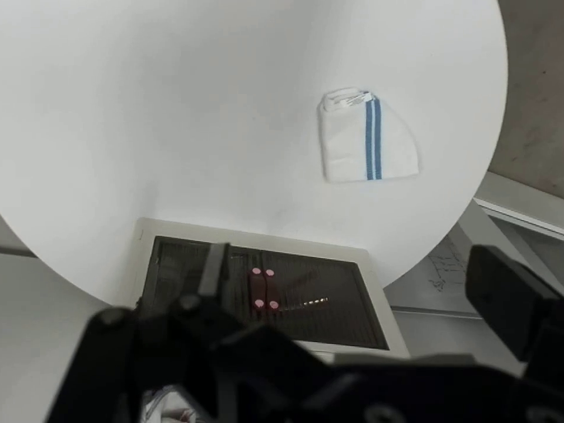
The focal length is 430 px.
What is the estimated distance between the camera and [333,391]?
0.077m

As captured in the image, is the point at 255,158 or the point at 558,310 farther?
the point at 255,158

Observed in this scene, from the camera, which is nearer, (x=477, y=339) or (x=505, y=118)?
(x=477, y=339)

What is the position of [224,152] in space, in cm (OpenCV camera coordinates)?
(-10.0, -10.3, 74.8)

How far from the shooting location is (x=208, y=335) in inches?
4.06

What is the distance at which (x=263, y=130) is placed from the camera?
728mm

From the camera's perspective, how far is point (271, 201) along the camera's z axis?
2.668 ft

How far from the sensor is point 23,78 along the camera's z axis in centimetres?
65.0

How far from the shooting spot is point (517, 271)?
13.7cm

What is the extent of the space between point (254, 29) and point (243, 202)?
1.011 feet

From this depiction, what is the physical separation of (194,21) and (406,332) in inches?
36.72

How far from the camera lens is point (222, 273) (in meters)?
0.135

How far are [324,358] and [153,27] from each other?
1.790 feet

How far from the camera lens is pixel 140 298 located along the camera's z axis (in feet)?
2.141

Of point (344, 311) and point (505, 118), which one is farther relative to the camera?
point (505, 118)

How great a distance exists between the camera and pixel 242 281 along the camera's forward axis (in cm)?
74.3

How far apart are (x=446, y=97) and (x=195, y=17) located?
16.36 inches

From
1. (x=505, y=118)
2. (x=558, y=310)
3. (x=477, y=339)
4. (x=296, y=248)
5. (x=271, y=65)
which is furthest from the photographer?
(x=505, y=118)

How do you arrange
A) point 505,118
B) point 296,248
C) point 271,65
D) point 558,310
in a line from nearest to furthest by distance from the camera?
point 558,310
point 271,65
point 296,248
point 505,118

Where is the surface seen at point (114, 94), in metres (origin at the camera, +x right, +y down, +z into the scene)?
(-0.266, -0.185, 0.676)

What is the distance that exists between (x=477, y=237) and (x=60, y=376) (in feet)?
3.394

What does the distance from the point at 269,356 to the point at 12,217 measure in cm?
86.4

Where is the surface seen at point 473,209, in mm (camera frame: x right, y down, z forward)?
(561, -6, 1289)
